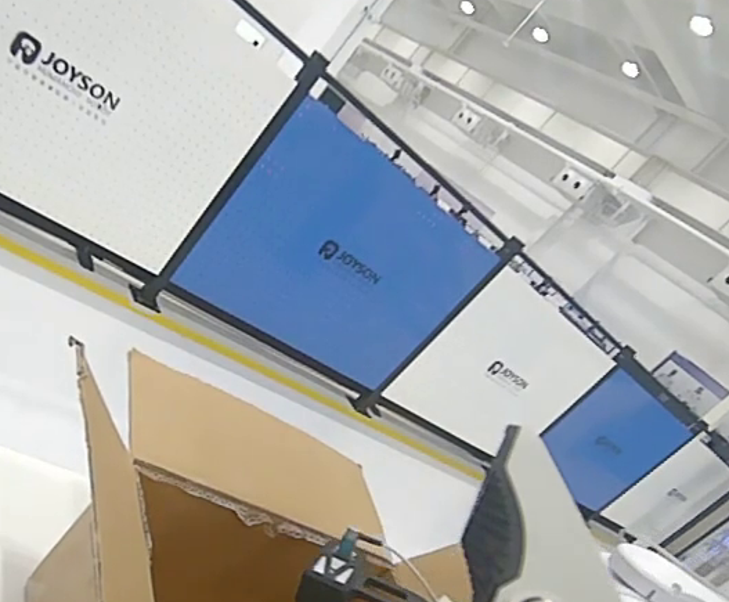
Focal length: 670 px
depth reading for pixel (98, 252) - 2.54 m
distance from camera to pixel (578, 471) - 4.98 m
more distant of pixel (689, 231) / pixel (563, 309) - Pixel (689, 231)
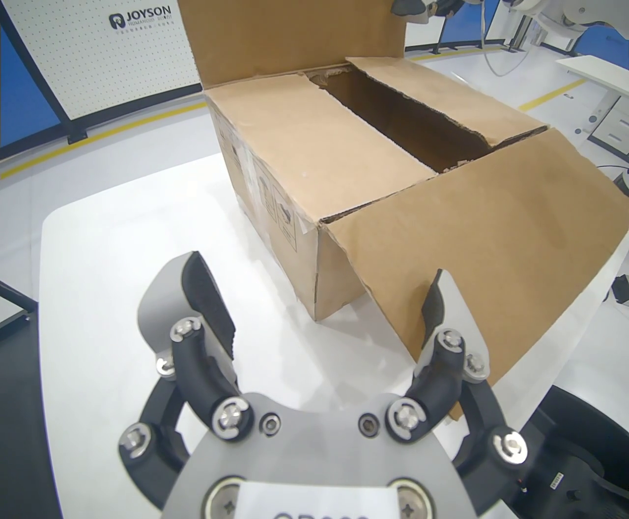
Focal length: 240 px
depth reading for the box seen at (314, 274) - 0.19 m
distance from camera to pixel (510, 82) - 2.75 m
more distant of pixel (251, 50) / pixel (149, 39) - Pixel (149, 39)
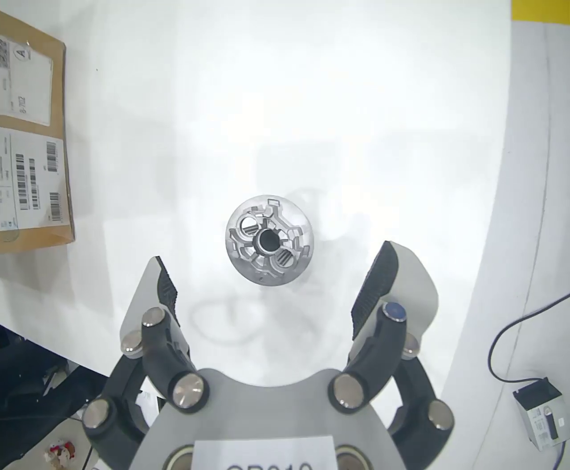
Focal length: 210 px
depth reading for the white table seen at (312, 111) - 0.16 m
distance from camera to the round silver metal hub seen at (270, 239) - 0.13 m
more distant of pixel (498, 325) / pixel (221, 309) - Pixel (498, 325)
